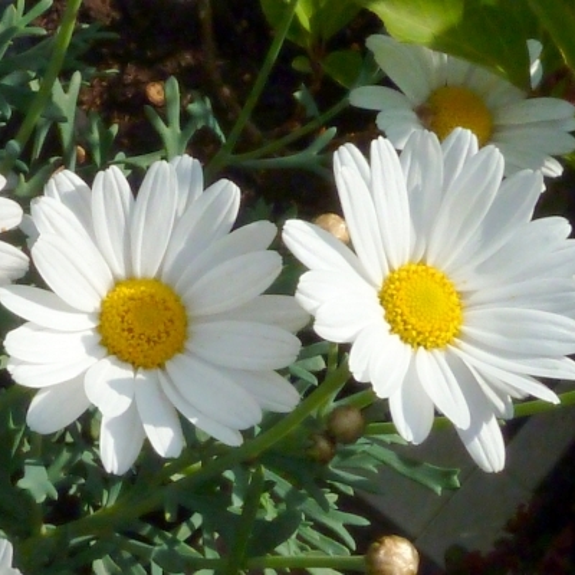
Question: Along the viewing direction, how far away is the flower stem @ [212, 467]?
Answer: I'd estimate 25.7 cm.

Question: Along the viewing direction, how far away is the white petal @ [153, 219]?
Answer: I'd estimate 24.8 cm.

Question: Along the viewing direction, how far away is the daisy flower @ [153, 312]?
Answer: I'd estimate 25.0 cm.

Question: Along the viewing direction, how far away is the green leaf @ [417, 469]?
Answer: I'd estimate 29.2 cm.

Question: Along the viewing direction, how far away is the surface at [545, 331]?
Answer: I'd estimate 24.1 cm.

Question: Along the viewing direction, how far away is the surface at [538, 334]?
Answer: I'd estimate 24.2 cm.

